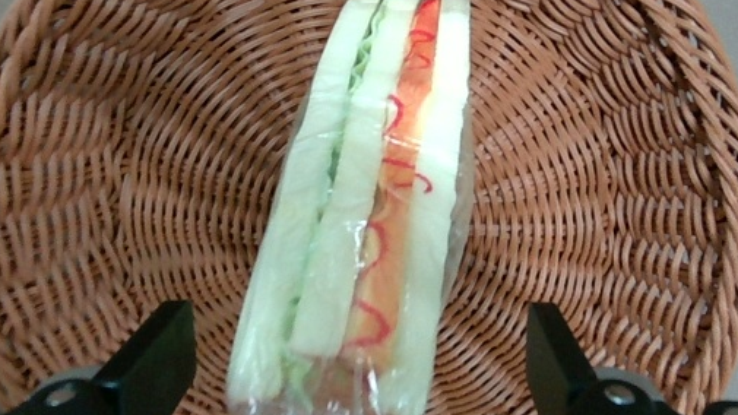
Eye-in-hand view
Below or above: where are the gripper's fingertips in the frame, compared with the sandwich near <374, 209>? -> Below.
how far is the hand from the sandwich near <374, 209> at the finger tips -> 32 mm.
